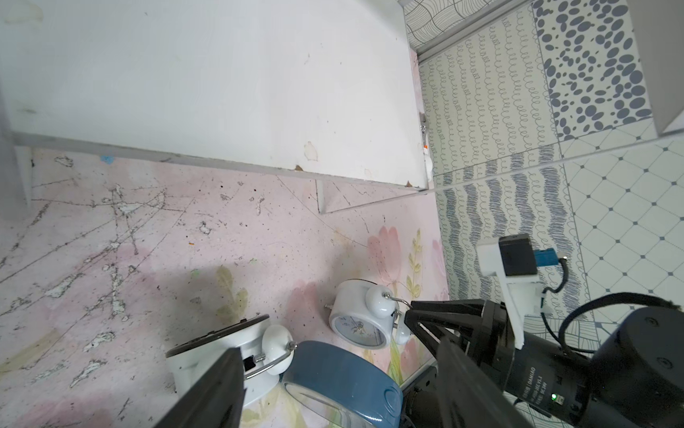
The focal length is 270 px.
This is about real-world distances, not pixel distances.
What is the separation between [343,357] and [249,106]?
0.705 feet

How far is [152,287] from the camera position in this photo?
0.23m

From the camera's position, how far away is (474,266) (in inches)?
27.70

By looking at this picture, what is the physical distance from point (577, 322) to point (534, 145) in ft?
1.21

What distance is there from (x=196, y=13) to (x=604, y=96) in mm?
737

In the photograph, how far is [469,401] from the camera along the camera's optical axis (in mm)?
76

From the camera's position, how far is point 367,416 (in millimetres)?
227

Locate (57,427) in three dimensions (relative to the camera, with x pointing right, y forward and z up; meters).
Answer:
(-0.193, 0.182, -0.135)

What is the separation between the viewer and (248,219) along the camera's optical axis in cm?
30.4

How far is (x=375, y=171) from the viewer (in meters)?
0.21

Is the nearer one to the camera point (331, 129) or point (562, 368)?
point (331, 129)

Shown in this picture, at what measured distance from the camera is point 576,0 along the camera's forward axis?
568 millimetres

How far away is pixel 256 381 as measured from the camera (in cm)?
19.6

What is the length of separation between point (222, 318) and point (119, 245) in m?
0.11

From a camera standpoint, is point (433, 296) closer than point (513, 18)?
Yes

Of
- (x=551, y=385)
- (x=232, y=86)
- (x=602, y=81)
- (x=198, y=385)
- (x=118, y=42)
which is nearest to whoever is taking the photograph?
(x=198, y=385)

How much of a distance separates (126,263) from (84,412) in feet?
0.33

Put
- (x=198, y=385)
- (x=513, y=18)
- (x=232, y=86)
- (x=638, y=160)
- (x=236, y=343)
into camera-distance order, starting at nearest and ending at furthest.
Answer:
(x=198, y=385) → (x=232, y=86) → (x=236, y=343) → (x=638, y=160) → (x=513, y=18)

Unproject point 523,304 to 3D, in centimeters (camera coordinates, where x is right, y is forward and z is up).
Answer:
(16.5, 24.4, -7.7)

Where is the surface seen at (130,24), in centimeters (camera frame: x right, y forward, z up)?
(-8.3, 10.3, 6.9)

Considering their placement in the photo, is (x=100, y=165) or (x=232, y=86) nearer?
(x=232, y=86)

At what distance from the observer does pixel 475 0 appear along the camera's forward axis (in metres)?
0.65

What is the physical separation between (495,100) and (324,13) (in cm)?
64.0
